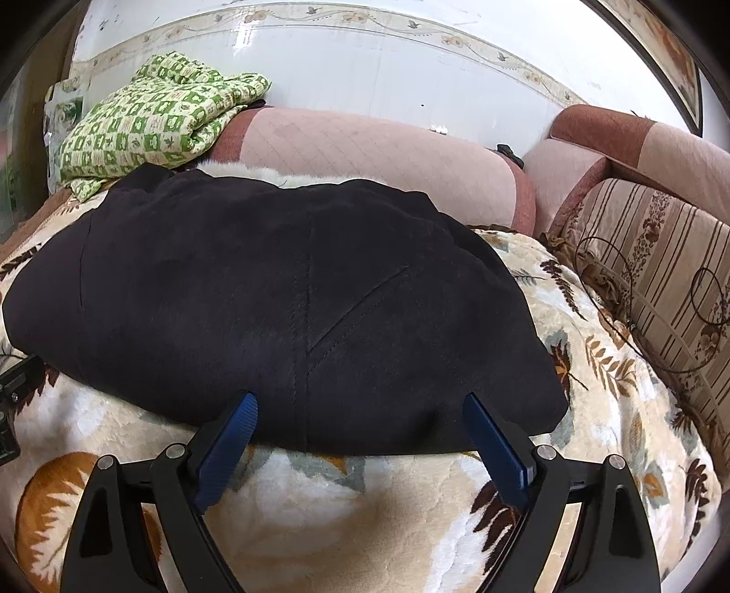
**Question:** how far is it the spot at (x=420, y=448) to the spot at (x=542, y=262)
Use m.
**Answer:** 0.549

**Question:** From the camera's point of view, is the spot at (x=205, y=203) or the spot at (x=542, y=262) farther away?
**Answer:** spot at (x=542, y=262)

**Question:** Tell me the distance from the viewpoint to the spot at (x=398, y=438). Use m.
**Answer:** 0.137

**Question:** How far is the spot at (x=398, y=438) located from the spot at (x=205, y=203), in m?
**Answer:** 0.180

**Question:** how far away is the spot at (x=386, y=161) from the spot at (x=386, y=72)
Use m.
**Answer:** 0.399

**Question:** Determine whether the spot at (x=386, y=161) is positioned farther from the camera than the spot at (x=420, y=448). Yes or no?
**Answer:** yes

**Question:** Which of these is closer to the viewer: the spot at (x=386, y=72) or the spot at (x=176, y=257)?
**Answer:** spot at (x=176, y=257)

